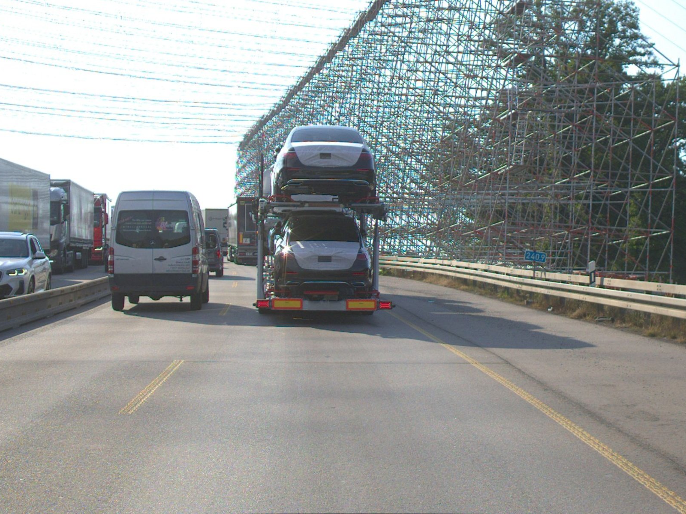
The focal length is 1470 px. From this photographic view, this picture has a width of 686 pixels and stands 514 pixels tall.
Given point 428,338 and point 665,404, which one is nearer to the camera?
point 665,404

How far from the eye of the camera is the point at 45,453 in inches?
410

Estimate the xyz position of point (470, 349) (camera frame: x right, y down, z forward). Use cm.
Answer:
(183, 131, 2100)

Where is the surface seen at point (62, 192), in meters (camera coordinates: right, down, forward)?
(-10.70, -2.44, 56.14)

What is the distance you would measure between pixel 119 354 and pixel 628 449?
32.6 feet

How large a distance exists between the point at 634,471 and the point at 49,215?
45.1 metres

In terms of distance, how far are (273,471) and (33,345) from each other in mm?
12126

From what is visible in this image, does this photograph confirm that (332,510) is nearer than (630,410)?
Yes

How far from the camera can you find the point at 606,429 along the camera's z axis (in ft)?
39.0

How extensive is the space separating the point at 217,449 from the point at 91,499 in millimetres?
2032

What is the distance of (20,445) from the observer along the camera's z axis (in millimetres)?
10883

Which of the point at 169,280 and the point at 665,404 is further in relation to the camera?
the point at 169,280

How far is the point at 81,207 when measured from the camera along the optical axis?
62173mm

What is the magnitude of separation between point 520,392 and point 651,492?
5938 millimetres

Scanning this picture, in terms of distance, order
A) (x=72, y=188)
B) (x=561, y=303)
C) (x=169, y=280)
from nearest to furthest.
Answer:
(x=169, y=280) → (x=561, y=303) → (x=72, y=188)

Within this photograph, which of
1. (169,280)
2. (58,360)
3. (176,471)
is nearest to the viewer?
(176,471)

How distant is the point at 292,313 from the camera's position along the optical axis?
31097mm

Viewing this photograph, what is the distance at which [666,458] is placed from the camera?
10378mm

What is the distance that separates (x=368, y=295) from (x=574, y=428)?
19.0 meters

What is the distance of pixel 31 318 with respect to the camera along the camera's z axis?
2575 centimetres

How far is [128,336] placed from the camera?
2336 cm

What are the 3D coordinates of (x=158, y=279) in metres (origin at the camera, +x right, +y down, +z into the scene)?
(-3.83, 0.46, 30.55)

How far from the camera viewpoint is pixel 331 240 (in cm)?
2711
